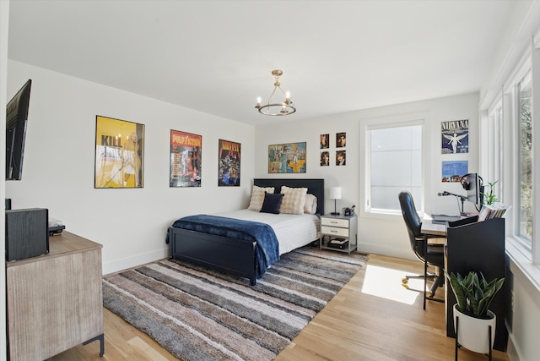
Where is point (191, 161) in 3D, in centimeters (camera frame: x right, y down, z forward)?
(-131, -31, 435)

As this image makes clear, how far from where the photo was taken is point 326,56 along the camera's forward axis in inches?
98.3

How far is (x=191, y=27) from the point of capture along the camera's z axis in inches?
80.8

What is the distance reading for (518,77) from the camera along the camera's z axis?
2.07m

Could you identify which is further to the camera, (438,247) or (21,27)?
(438,247)

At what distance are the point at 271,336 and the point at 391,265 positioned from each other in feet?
7.84

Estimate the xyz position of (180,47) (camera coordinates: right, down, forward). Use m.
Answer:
(-0.80, -1.19, 2.36)

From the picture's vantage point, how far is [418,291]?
2875mm

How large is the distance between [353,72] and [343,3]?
3.84 ft

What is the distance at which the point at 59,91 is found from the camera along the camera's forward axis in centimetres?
292

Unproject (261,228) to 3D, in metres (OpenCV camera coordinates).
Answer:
(-0.10, 0.59, 3.24)

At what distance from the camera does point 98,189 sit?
325 centimetres

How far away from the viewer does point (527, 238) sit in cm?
201

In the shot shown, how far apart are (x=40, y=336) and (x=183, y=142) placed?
309cm

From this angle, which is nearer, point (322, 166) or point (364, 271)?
point (364, 271)

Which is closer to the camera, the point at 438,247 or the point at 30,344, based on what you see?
the point at 30,344

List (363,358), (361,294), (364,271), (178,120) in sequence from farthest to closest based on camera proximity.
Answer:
(178,120)
(364,271)
(361,294)
(363,358)

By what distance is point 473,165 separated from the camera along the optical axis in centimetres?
356

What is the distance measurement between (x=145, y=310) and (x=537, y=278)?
2.86 meters

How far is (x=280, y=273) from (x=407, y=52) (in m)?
2.80

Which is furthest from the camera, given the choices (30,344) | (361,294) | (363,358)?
(361,294)

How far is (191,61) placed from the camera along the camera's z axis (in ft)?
8.61

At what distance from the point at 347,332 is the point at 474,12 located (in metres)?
2.56
